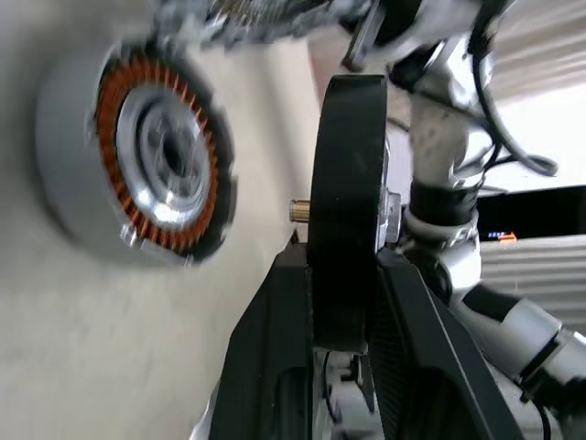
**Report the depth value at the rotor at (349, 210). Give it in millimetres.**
80

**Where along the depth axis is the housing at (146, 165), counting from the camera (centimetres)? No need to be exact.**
13

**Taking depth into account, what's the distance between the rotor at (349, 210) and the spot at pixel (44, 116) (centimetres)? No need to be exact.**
10

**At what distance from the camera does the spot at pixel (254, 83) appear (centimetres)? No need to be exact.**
30

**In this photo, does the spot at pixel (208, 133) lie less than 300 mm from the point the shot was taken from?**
Yes.

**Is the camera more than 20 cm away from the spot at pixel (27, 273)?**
No.

